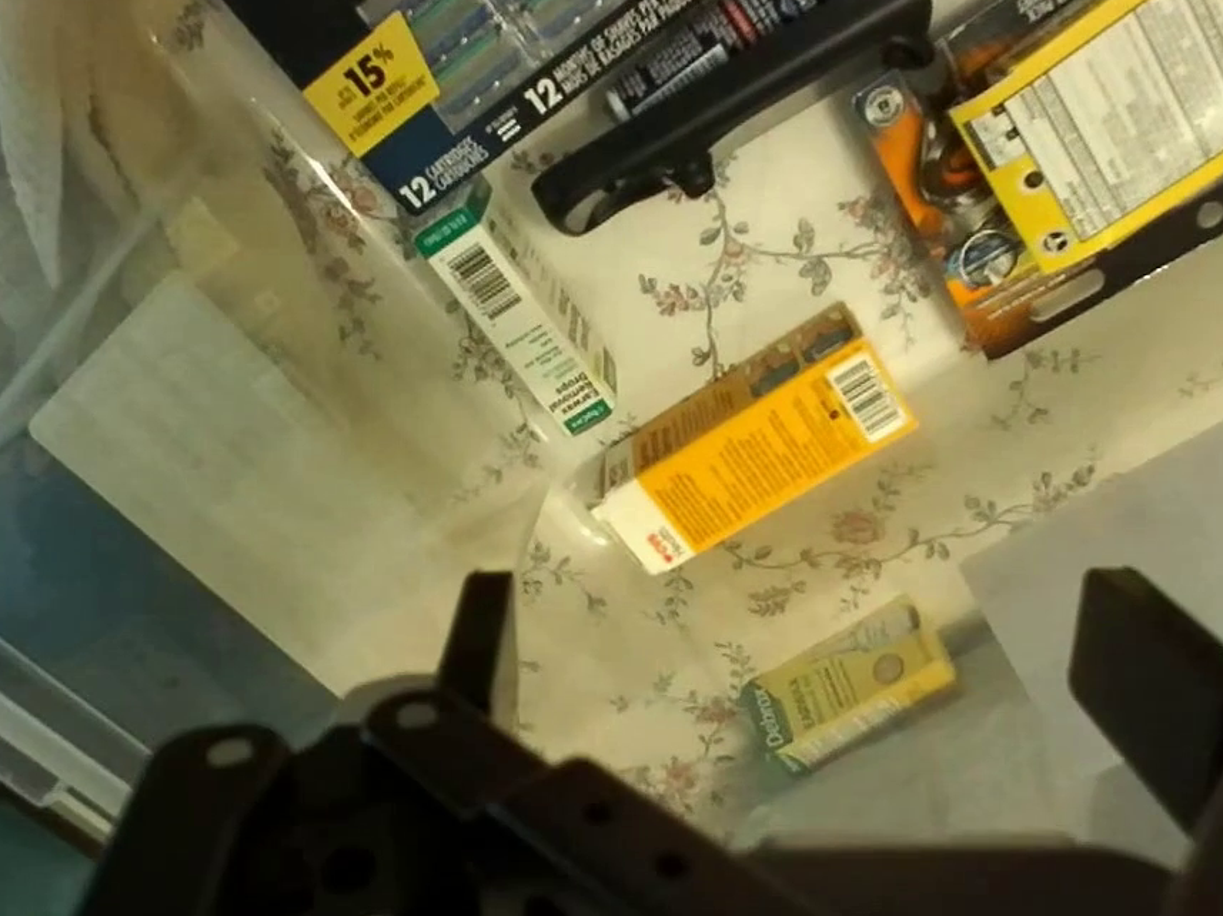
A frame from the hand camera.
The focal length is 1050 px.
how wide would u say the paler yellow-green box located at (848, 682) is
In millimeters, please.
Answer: 52mm
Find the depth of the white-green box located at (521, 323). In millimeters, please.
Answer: 413mm
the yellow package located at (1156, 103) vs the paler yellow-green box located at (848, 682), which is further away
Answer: The paler yellow-green box
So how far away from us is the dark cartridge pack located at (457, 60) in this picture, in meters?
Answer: 0.389m
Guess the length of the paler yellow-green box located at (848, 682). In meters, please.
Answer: 0.109m
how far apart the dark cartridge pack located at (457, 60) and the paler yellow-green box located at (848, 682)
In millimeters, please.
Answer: 349mm
